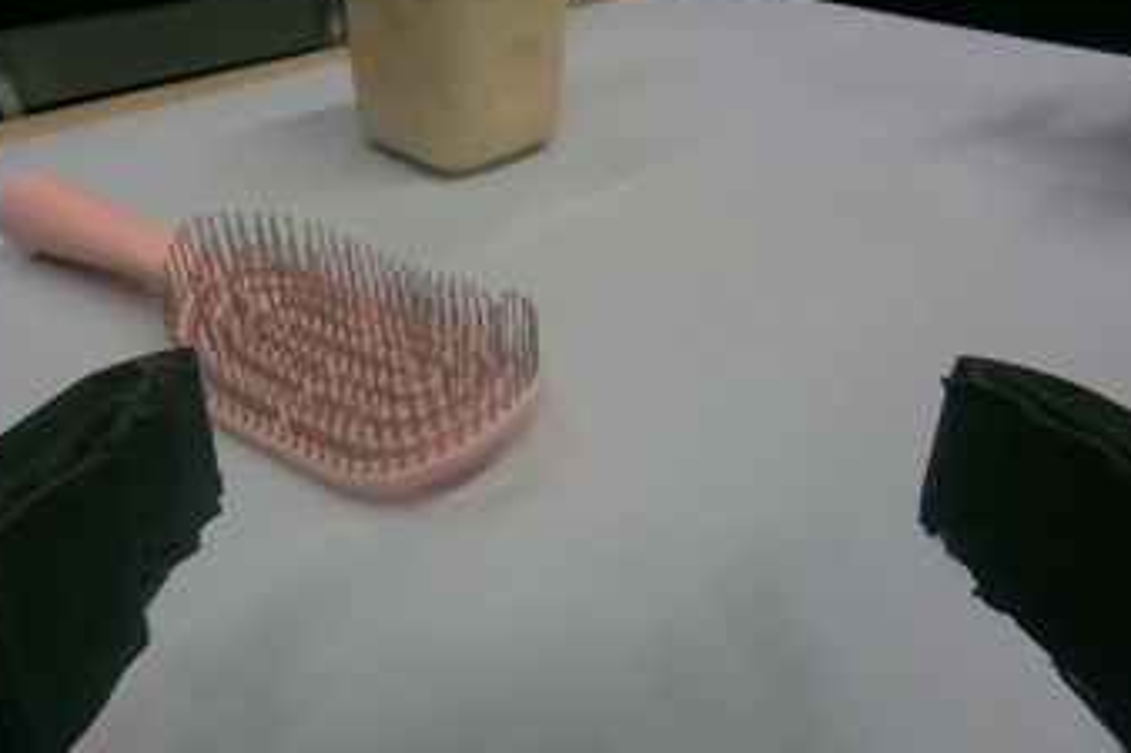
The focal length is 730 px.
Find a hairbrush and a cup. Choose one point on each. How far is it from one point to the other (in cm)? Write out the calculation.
Hairbrush: at (342, 353), depth: about 22.0 cm
Cup: at (460, 51), depth: about 30.0 cm
Difference in the image plane: about 12.8 cm
Depth difference = 30.0 - 22.0 = 8.0 cm
Distance = sqrt(difference in the image plane^2 + depth difference^2) = sqrt(12.8^2 + 8.0^2) = 15.1 cm
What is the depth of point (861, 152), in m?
0.366
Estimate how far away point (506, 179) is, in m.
0.339
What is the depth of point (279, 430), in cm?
20.1
